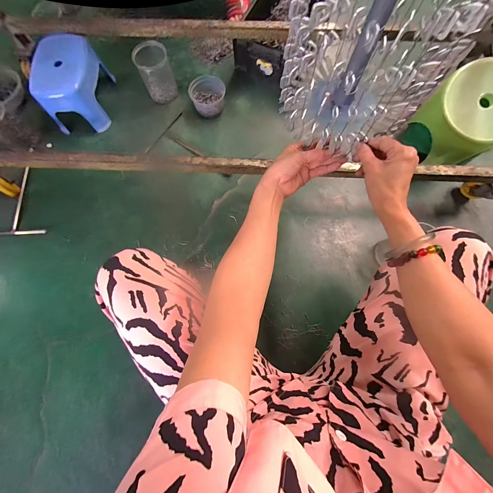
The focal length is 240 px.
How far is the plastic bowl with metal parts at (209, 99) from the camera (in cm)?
80.5
